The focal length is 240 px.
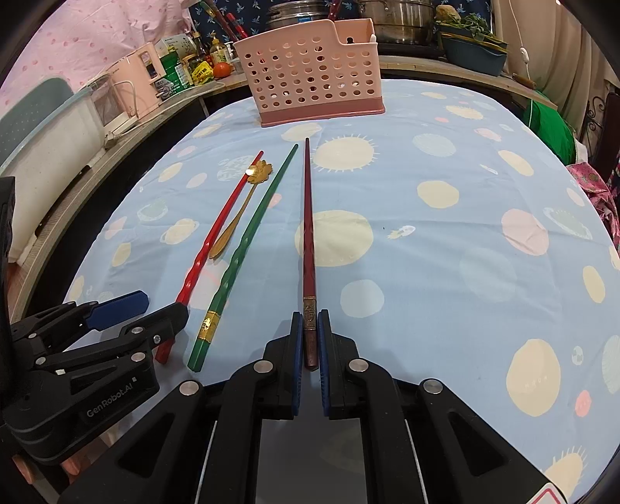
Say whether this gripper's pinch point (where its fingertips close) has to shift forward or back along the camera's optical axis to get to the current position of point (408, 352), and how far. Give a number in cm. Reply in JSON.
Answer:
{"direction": "back", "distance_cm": 2.1}

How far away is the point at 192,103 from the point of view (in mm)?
534

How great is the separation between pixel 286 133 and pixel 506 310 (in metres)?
0.30

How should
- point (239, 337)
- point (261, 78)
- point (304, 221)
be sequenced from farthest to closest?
1. point (261, 78)
2. point (304, 221)
3. point (239, 337)

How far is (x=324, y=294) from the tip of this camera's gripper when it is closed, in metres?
0.02

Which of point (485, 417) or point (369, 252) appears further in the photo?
point (369, 252)

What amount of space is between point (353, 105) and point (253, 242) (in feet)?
0.80

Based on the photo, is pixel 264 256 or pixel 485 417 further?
pixel 264 256

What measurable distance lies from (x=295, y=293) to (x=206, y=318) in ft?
0.20

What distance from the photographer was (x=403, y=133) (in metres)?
0.23

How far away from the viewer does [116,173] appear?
1.459ft

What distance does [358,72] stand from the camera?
0.769 feet

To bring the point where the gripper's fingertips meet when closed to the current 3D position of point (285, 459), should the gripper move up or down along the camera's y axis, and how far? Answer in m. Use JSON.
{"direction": "down", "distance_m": 0.061}

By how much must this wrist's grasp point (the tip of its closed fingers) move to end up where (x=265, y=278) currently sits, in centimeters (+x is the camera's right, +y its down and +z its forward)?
(-3.1, -2.5, 2.4)

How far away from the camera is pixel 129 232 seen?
232mm

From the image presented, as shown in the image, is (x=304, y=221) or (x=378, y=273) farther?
(x=304, y=221)

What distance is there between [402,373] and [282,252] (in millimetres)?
107

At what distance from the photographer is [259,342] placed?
0.419ft

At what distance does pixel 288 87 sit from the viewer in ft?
0.86

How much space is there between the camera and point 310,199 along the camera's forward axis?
18.7 cm

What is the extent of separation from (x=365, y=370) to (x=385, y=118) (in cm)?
29.6

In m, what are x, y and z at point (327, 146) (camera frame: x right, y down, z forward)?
(0.017, -0.121, 0.235)

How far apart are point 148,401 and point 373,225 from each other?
0.20m

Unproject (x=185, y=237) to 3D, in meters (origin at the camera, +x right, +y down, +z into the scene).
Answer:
(-0.115, -0.021, 0.198)

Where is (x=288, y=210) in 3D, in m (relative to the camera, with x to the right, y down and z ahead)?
(-0.019, -0.039, 0.187)

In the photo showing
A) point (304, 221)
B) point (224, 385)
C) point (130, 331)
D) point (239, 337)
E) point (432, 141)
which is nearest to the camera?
point (224, 385)

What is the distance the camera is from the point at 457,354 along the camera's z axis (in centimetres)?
10.0
